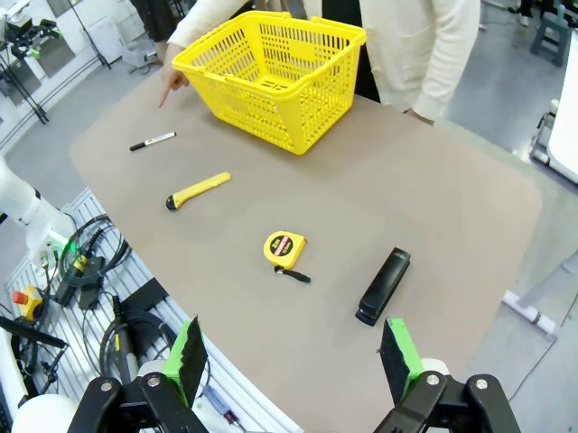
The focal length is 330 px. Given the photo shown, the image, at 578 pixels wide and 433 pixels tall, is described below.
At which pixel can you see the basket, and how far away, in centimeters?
[272, 73], 79.5 centimeters

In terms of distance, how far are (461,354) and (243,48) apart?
79.5cm

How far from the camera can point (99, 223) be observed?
0.88 meters

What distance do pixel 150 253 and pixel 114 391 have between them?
559mm

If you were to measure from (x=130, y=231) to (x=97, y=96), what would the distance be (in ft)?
10.78

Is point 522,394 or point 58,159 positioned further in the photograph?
point 58,159

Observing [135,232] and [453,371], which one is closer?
[453,371]

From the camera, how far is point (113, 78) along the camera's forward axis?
3.12 meters

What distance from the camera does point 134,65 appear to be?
120.61 inches

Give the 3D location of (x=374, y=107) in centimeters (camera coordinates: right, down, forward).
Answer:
(19.0, -26.3, 68.5)

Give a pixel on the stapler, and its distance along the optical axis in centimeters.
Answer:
(384,285), 44.3 centimeters

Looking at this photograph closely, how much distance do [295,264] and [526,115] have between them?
2184mm

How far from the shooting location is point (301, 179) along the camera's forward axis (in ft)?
2.03

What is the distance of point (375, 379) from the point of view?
1.362 ft

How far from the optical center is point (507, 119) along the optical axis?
5.759ft

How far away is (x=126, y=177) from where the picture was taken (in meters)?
0.74

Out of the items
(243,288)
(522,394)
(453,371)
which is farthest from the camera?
(522,394)

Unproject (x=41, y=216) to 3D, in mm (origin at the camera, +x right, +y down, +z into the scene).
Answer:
(-708, -27, 746)

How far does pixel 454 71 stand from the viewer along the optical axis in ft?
1.91
